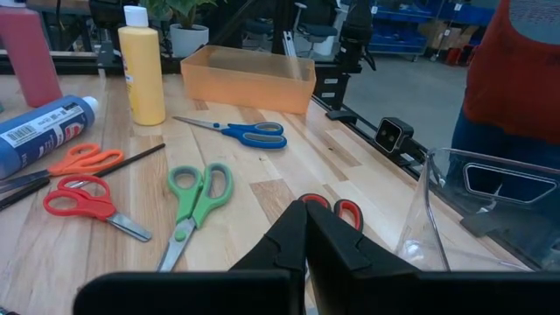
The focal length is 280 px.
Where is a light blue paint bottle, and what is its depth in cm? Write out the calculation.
Pixel: (36, 132)
Endpoints: (32, 110), (53, 149)
Apparent span = √((53 - 32)² + (149 - 110)²) = 44 px
Real span ≈ 5.0 cm
Depth = focal length · real span / apparent span = 280 · 5.0 / 44 = 31.8 cm
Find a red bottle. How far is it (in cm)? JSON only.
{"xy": [22, 36], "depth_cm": 39.4}
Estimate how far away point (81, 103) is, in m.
0.39
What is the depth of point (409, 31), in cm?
456.4
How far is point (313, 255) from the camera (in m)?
0.09
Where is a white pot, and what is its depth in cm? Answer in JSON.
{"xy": [187, 38], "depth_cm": 70.1}
